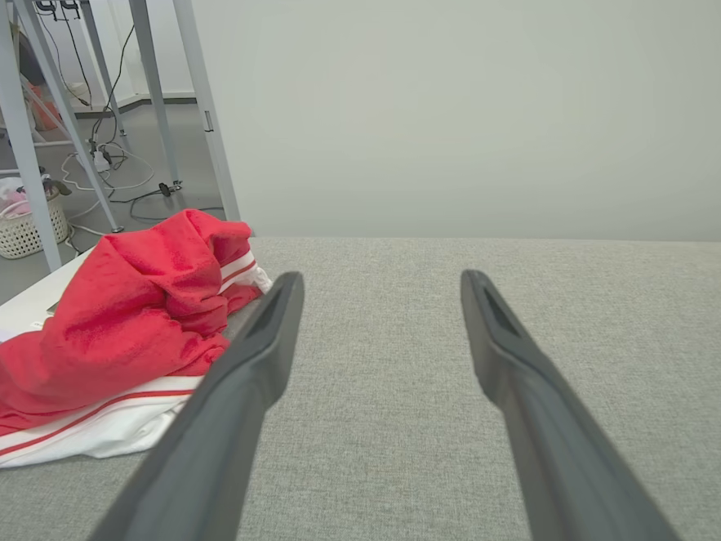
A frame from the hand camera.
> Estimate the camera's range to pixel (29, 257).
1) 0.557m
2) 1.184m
2) 1.184m
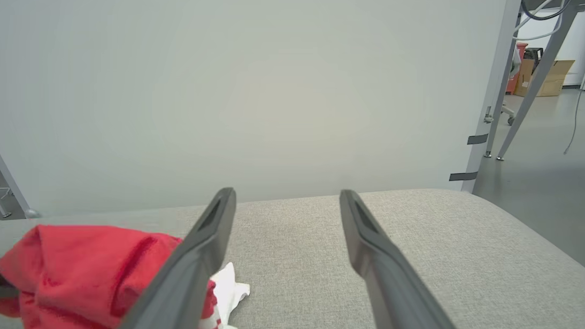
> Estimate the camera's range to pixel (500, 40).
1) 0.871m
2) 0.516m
2) 0.516m
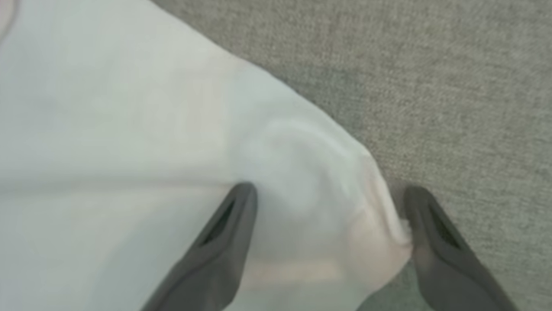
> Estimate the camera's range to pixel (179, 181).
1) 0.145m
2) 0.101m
2) 0.101m
